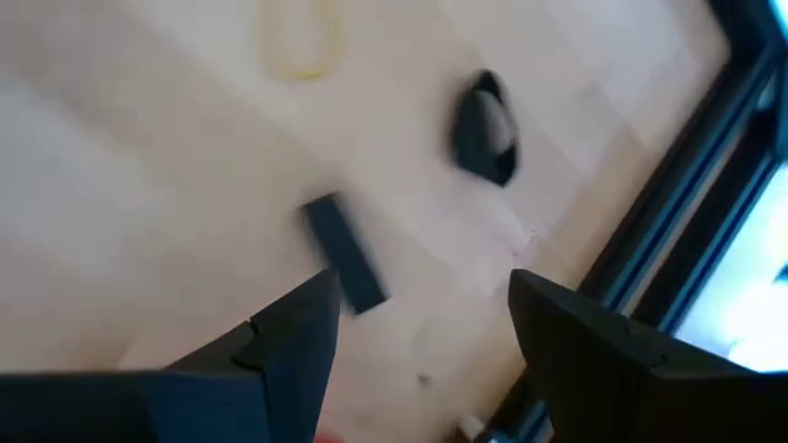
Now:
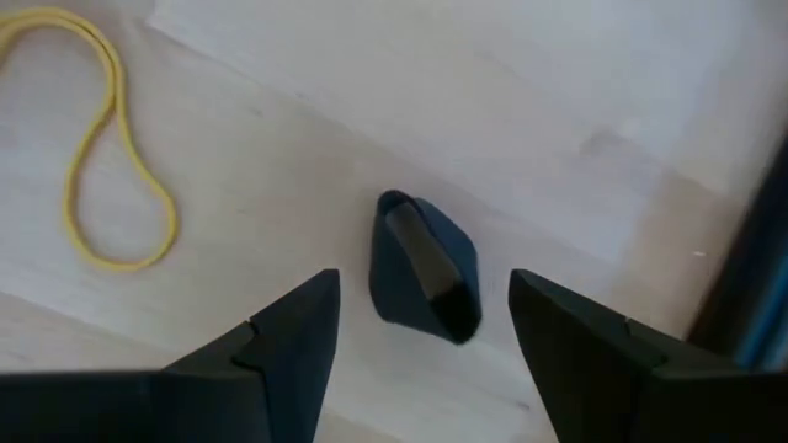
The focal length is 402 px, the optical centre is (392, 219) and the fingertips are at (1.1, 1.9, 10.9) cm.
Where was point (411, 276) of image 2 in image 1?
[482, 135]
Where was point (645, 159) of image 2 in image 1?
[613, 110]
